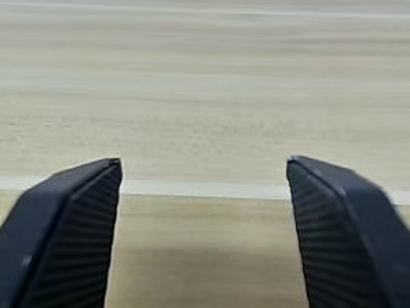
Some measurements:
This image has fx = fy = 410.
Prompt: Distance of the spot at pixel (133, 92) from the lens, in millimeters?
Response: It's 174 mm away.

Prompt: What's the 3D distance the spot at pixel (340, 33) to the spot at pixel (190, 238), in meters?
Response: Roughly 0.149 m.

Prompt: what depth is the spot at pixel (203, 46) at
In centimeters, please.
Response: I'd estimate 20.3 cm.

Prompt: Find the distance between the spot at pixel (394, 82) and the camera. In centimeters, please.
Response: About 18.6 cm from the camera.

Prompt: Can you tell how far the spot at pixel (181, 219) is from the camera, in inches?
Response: That's 5.0 in.

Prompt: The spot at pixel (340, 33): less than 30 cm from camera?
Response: Yep

